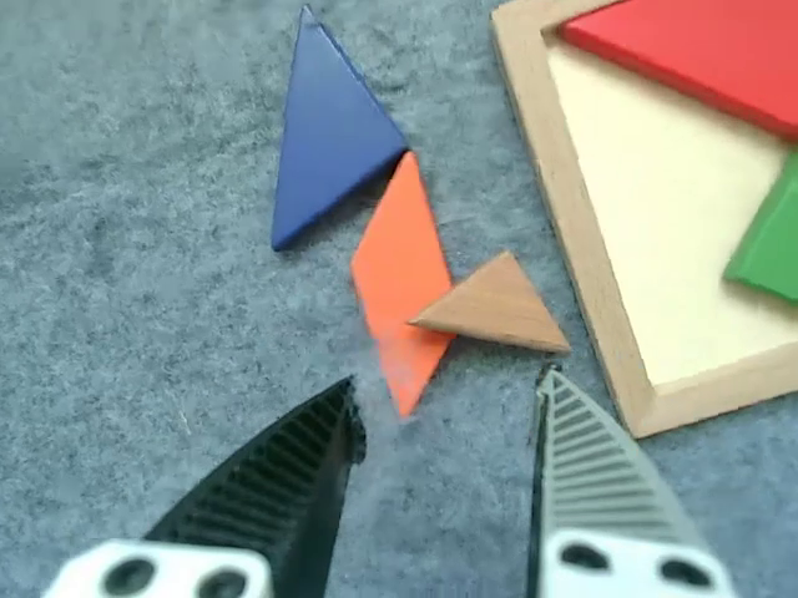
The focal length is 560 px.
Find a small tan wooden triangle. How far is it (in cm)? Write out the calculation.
Position in the image: (495, 308)
Endpoints: (488, 341), (505, 251)
Apparent span = sqrt((505 - 488)^2 + (341 - 251)^2) = 92 px
Physical span: about 2.4 cm
Depth = focal length * physical span / apparent span = 560 * 2.4 / 92 = 14.6 cm
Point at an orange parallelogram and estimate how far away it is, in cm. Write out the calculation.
Position in the image: (399, 275)
Endpoints: (359, 298), (448, 272)
Apparent span = sqrt((448 - 359)^2 + (298 - 272)^2) = 93 px
Physical span: about 2.5 cm
Depth = focal length * physical span / apparent span = 560 * 2.5 / 93 = 15.1 cm
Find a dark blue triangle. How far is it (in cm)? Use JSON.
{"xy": [327, 138], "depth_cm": 14.7}
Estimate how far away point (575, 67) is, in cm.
14.4
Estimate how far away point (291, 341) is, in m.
0.165
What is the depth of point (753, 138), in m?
0.142
